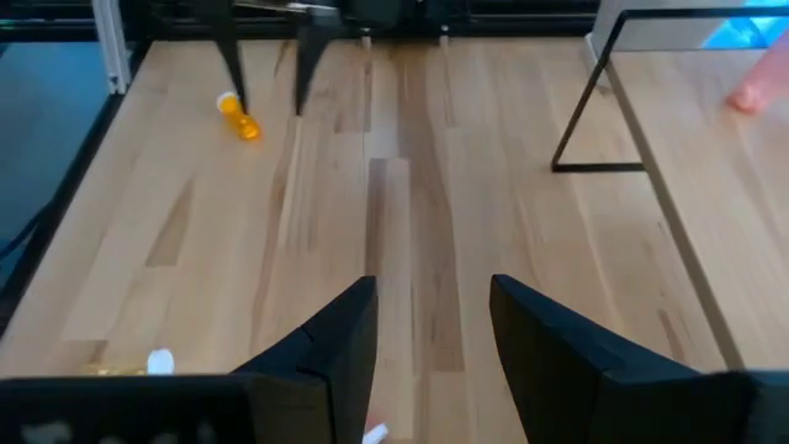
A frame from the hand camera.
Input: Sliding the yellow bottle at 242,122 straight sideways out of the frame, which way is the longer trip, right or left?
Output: right
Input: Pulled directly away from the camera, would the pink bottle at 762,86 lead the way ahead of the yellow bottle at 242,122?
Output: no
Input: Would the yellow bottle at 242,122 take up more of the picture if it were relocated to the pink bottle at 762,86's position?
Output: yes
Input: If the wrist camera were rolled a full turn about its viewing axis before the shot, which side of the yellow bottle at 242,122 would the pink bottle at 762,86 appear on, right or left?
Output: right
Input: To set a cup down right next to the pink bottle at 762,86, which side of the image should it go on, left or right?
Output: right
